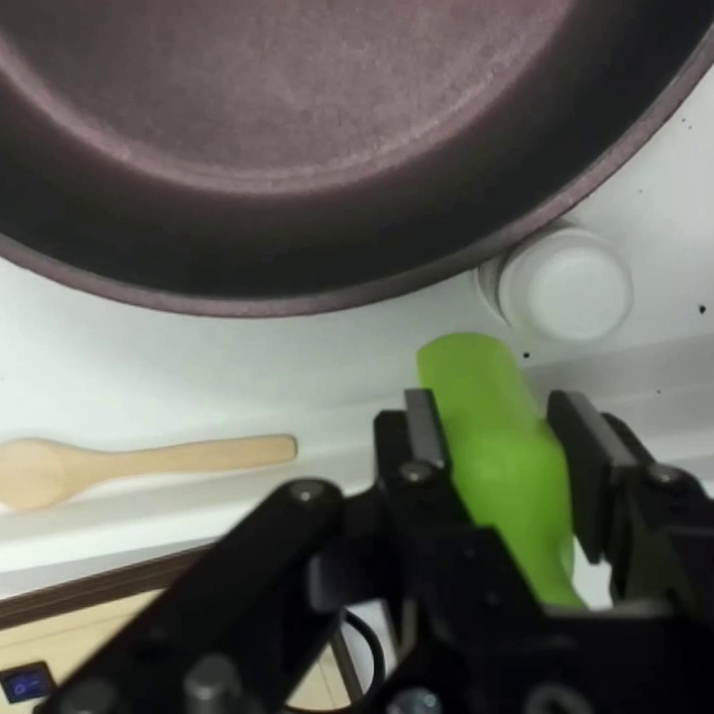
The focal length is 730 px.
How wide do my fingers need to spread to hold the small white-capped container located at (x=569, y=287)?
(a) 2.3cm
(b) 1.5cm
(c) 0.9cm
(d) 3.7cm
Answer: d
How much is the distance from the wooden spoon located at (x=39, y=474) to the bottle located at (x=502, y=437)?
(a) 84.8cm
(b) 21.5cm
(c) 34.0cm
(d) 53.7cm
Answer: b
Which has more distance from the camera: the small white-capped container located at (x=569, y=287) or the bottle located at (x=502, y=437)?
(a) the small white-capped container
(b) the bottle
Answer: a
